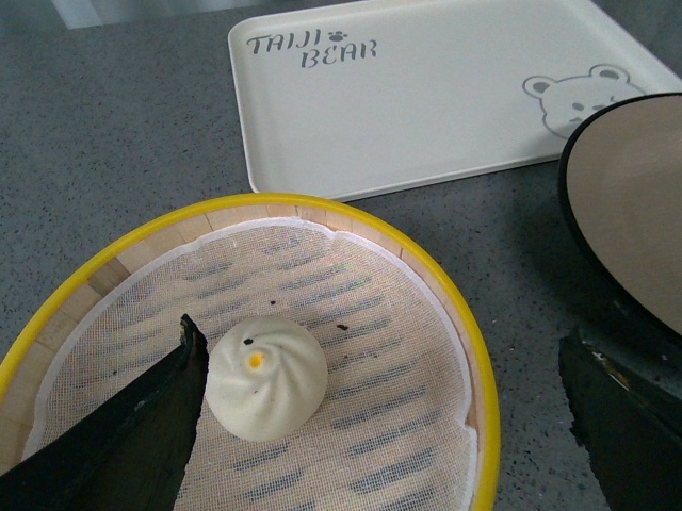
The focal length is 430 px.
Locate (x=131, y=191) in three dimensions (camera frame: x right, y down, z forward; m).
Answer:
(-0.164, -0.056, 0.331)

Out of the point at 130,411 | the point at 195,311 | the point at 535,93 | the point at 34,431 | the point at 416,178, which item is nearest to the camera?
the point at 130,411

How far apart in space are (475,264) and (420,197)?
0.068m

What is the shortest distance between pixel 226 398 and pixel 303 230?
0.104 m

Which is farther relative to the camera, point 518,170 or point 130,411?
point 518,170

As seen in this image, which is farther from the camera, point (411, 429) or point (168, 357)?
point (411, 429)

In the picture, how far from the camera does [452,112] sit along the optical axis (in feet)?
1.223

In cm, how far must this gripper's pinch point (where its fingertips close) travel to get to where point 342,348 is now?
12.7

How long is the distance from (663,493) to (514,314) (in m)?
0.202

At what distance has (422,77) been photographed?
0.405 m

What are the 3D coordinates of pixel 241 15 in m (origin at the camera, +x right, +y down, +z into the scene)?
(-0.113, -0.282, 0.483)

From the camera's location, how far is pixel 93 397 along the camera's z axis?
0.211 m

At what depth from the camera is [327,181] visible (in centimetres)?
32.6

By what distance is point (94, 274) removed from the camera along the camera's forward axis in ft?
0.710

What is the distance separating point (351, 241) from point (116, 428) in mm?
182

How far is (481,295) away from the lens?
10.74 inches

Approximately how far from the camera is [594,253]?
228 mm

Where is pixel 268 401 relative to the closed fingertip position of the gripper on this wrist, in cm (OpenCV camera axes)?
(-4.0, 3.9, 8.1)

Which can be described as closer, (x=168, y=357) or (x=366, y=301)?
(x=168, y=357)

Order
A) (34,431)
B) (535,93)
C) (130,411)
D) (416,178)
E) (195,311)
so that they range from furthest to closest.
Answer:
(535,93)
(416,178)
(195,311)
(34,431)
(130,411)

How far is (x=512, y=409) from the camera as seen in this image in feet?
0.770

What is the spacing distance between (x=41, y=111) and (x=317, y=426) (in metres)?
0.399

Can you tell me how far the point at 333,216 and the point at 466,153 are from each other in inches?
6.31

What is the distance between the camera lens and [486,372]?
0.596 feet

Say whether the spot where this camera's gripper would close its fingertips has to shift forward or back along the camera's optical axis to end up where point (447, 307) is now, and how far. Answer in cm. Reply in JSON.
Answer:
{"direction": "forward", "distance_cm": 10.4}

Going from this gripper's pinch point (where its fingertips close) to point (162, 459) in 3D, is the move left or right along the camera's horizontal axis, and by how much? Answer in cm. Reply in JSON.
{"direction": "left", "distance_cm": 4.2}

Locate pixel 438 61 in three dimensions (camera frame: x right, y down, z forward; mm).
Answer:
(98, -200, 420)
